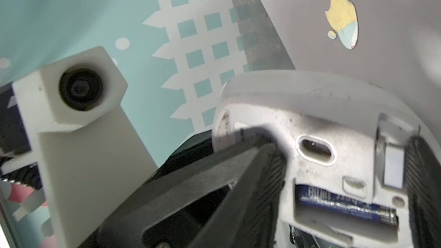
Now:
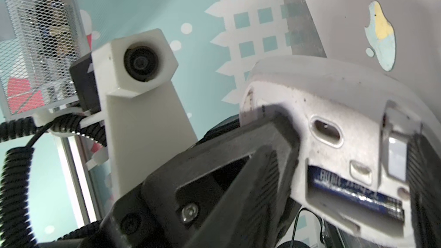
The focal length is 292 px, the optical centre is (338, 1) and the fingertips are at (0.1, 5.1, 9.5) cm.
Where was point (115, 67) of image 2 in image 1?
[48, 99]
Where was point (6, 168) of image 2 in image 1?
out of view
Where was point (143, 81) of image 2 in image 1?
[85, 110]
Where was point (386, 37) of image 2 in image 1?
[350, 20]
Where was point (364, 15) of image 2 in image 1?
out of view
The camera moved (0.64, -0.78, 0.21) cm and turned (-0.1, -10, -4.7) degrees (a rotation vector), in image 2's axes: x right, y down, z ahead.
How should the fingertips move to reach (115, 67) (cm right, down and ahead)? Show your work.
Same point in image 1: (48, 99)
Lens distortion: small
With the camera's turn undone = (48, 99) rotated by (0.1, 10, 4.7) degrees = (129, 66)
Parallax in x = 129 - 115 = 14 px
Pixels from centre = 129 - 338 = -209 px
Depth = (focal length * move right - pixels from centre * move ahead) / parallax = (292 * 0.64 - (-209) * 0.21) / 14 = (186.88 - (-43.89)) / 14 = 230.77 / 14 = 16.5 cm
Right of the camera ~ -12.6 cm
Down from the camera ~ 3.5 cm
Offset = (right, down, depth) - fingertips = (-12.6, 3.5, 16.5) - (0.1, 5.1, 9.5) = (-12.7, -1.6, 7.0) cm
Would the fingertips close on that exact spot? no
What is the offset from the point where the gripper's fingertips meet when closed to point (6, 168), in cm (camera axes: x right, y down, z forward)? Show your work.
Same point in image 1: out of view, so can't triangulate
Depth by eye ~ 15.0 cm
Right of the camera ~ -17.1 cm
Down from the camera ~ 8.1 cm
Offset = (right, down, depth) - fingertips = (-17.1, 8.1, 15.0) - (0.1, 5.1, 9.5) = (-17.2, 3.0, 5.5) cm
Would the fingertips close on that exact spot? no
